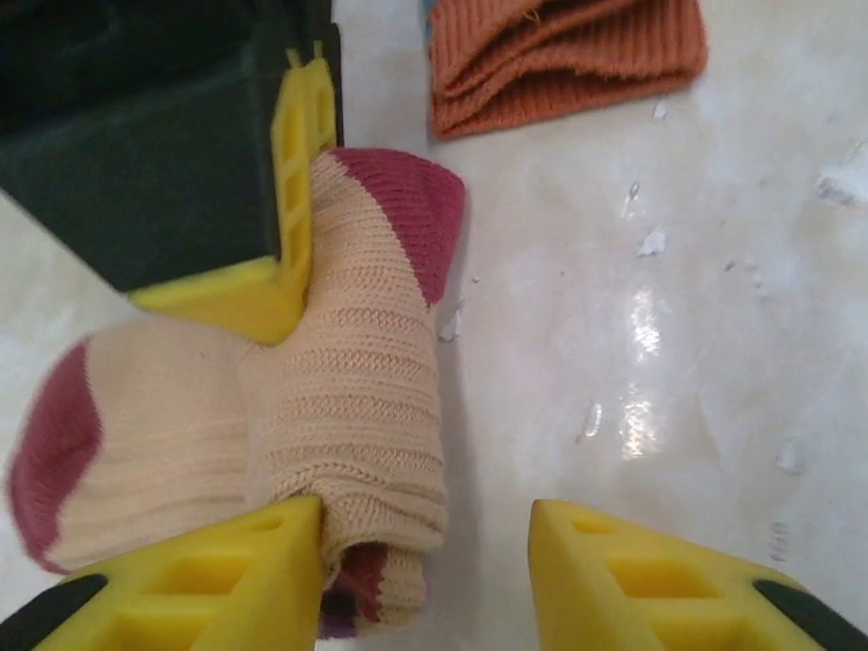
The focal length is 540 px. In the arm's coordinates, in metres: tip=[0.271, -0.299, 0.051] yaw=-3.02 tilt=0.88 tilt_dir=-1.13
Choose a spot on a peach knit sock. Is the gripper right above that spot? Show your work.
Peach knit sock: pixel (212, 427)
Where the gripper would land: (451, 525)
Error right in the picture ≈ -0.074 m
Error up in the picture ≈ 0.026 m
Picture right, in the arm's axes = (cos(yaw), sin(yaw)) = (cos(-3.02), sin(-3.02)) = (-0.993, -0.121)
Picture up, in the arm's axes = (-sin(yaw), cos(yaw)) = (0.121, -0.993)
Move = error right × picture right + error up × picture up = -0.074 × (-0.993, -0.121) + 0.026 × (0.121, -0.993) = (0.077, -0.017) m
Target = tip + move = (0.271, -0.299) + (0.077, -0.017) = (0.348, -0.316) m
Length of the move = √(0.077² + (-0.017)²) = 0.079 m
Lined up (within 0.02 m)? 0.079 ≥ 0.02, so no
